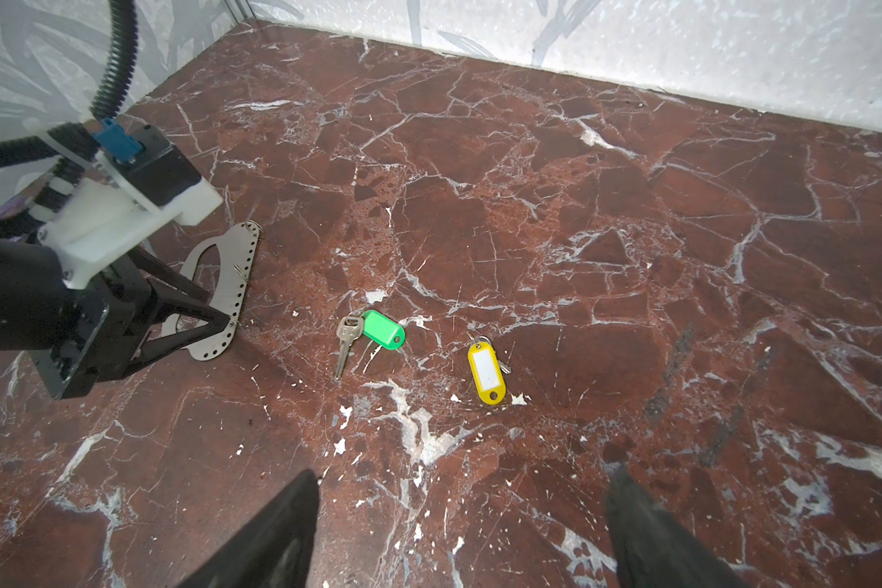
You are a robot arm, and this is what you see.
Which word, right or left, makes 'the green-tagged key at 346,341 is not to the ___ of the gripper' true from the camera's view?
[A] right
[B] left
Answer: A
Sweeping across the picture rightward, which of the yellow tag at 486,371 or the green-tagged key at 346,341 gets touched first?
[A] the yellow tag
[B] the green-tagged key
Answer: B
